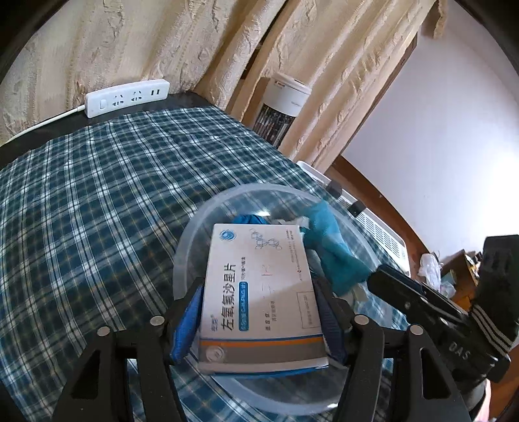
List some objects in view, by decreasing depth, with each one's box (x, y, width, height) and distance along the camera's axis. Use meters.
1. white cylindrical device: [253, 73, 58, 75]; 0.443 m
2. teal cloth: [304, 201, 68, 95]; 0.171 m
3. clear plastic bowl: [173, 183, 206, 232]; 0.129 m

